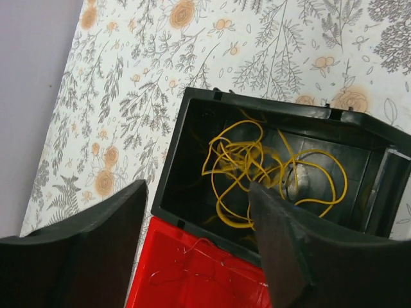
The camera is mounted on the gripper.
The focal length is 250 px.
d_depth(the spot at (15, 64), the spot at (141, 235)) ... 66 millimeters
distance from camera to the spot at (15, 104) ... 412 millimeters
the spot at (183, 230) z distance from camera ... 210 millimeters
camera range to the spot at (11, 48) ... 388 millimeters
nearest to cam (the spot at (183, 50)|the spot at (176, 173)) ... the spot at (176, 173)
